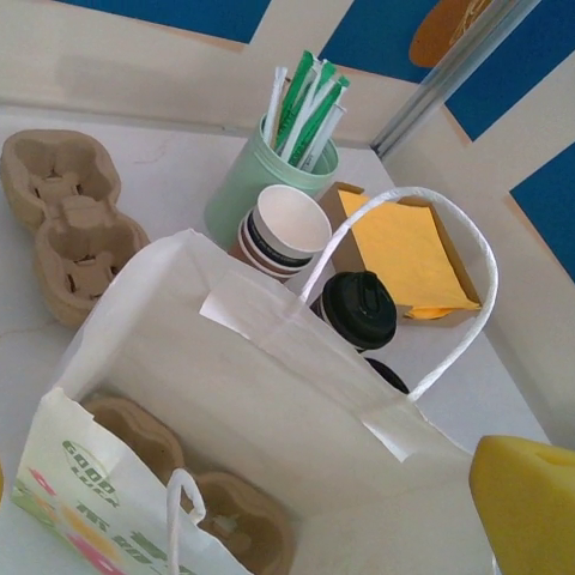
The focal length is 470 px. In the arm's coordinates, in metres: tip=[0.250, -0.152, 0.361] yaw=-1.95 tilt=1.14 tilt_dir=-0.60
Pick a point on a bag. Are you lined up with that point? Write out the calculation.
Bag: pixel (238, 371)
Spot straight below the gripper: below the picture
Offset right in the picture ≈ 0.086 m
Offset up in the picture ≈ 0.115 m
Picture right, in the arm's axes = (cos(yaw), sin(yaw)) = (cos(-1.95), sin(-1.95)) = (-0.370, -0.929)
Picture up, in the arm's axes = (-sin(yaw), cos(yaw)) = (0.929, -0.370)
Move = offset right · picture right + offset up · picture up = 0.086 · (-0.370, -0.929) + 0.115 · (0.929, -0.370) = (0.075, -0.122) m
Goal = tip + move = (0.250, -0.152) + (0.075, -0.122) = (0.325, -0.274) m
Distance to move = √(0.075² + (-0.122)²) = 0.143 m
Lined up (within 0.02 m)? 0.143 ≥ 0.02, so no
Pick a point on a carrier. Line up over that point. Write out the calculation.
Carrier: pixel (137, 434)
Spot straight below the gripper: below the picture
Offset right in the picture ≈ 0.053 m
Offset up in the picture ≈ 0.108 m
Picture right, in the arm's axes = (cos(yaw), sin(yaw)) = (cos(-1.95), sin(-1.95)) = (-0.370, -0.929)
Picture up, in the arm's axes = (-sin(yaw), cos(yaw)) = (0.929, -0.370)
Move = offset right · picture right + offset up · picture up = 0.053 · (-0.370, -0.929) + 0.108 · (0.929, -0.370) = (0.081, -0.089) m
Goal = tip + move = (0.250, -0.152) + (0.081, -0.089) = (0.331, -0.241) m
Distance to move = √(0.081² + (-0.089)²) = 0.120 m
Lined up to begin with (within 0.02 m)? 0.120 ≥ 0.02, so no
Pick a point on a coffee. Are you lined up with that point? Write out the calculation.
Coffee: pixel (358, 308)
Spot straight below the gripper: below the picture
Offset right in the picture ≈ 0.244 m
Offset up in the picture ≈ 0.237 m
Picture right, in the arm's axes = (cos(yaw), sin(yaw)) = (cos(-1.95), sin(-1.95)) = (-0.370, -0.929)
Picture up, in the arm's axes = (-sin(yaw), cos(yaw)) = (0.929, -0.370)
Move = offset right · picture right + offset up · picture up = 0.244 · (-0.370, -0.929) + 0.237 · (0.929, -0.370) = (0.130, -0.314) m
Goal = tip + move = (0.250, -0.152) + (0.130, -0.314) = (0.380, -0.466) m
Distance to move = √(0.130² + (-0.314)²) = 0.340 m
Lined up (within 0.02 m)? 0.340 ≥ 0.02, so no
